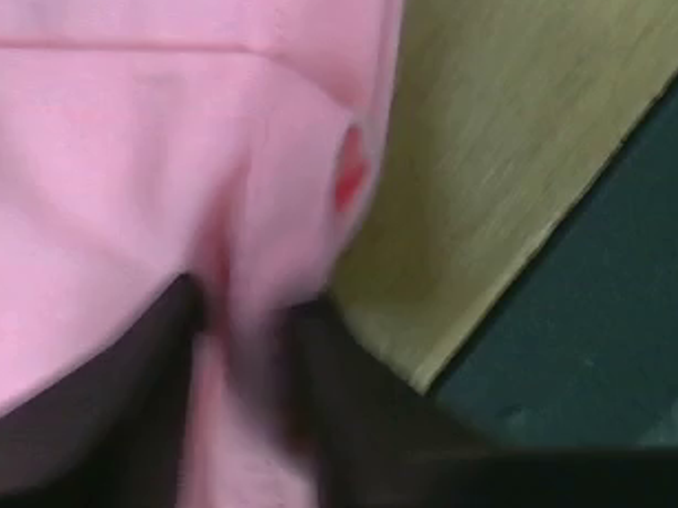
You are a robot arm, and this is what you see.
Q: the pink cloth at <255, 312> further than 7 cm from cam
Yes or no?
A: yes
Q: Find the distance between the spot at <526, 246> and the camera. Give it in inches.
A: 6.0 in
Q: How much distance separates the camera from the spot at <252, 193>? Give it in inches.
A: 5.4 in
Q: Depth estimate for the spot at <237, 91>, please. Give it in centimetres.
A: 13.4 cm
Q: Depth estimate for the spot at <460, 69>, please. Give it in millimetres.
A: 138 mm
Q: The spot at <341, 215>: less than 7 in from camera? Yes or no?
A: yes
